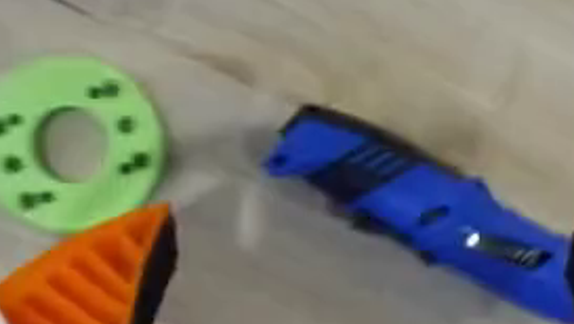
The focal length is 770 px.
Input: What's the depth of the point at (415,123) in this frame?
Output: about 17.2 in
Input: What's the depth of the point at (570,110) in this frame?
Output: about 17.8 in
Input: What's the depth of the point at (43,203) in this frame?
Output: about 15.3 in
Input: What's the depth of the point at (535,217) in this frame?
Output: about 17.6 in
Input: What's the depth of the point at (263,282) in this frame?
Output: about 16.7 in
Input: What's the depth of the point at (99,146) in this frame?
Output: about 16.0 in
